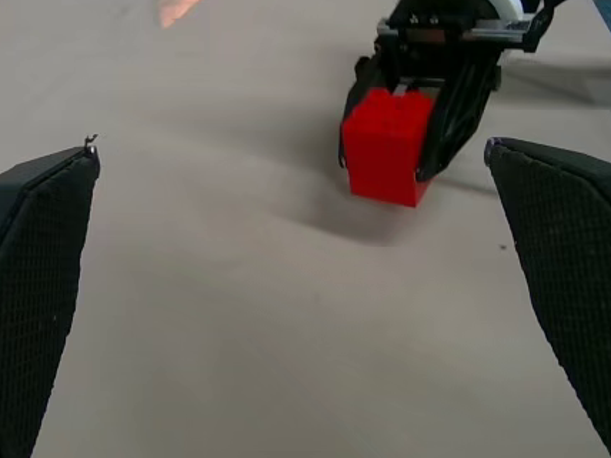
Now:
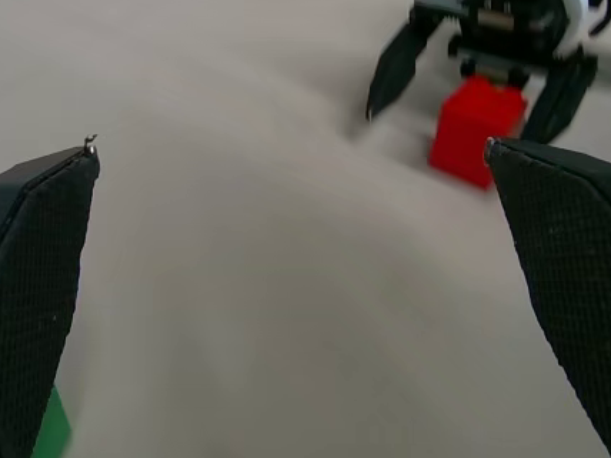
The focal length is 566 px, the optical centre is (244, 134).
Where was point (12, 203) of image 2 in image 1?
on the gripper
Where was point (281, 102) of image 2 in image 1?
[209, 181]
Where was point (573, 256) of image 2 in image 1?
on the gripper
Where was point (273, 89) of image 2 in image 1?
[197, 166]
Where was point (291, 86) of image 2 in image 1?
[217, 159]
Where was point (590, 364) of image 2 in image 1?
on the gripper
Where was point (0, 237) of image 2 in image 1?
on the gripper
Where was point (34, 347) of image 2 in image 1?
on the gripper
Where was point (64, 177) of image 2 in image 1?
on the gripper
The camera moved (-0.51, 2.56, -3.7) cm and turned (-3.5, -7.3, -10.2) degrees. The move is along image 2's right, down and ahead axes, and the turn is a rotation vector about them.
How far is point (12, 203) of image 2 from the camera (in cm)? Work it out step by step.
In image 1: it moves with the camera, so can't triangulate
Depth ≈ 7.1 cm
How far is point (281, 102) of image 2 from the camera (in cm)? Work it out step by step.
In image 1: (209, 181)
Lens distortion: small
Corrected for the turn = (209, 181) rotated by (3.5, 7.3, 10.2) degrees = (276, 146)
Shift in y = 146 - 102 = 44 px
Pixels from centre = 146 - 134 = 12 px
Depth = (focal length × move down - pixels from centre × move ahead) / shift = (566 × 2.56 - 12 × (-3.7)) / 44 = (1448.96 - (-44.4)) / 44 = 1493.36 / 44 = 33.9 cm
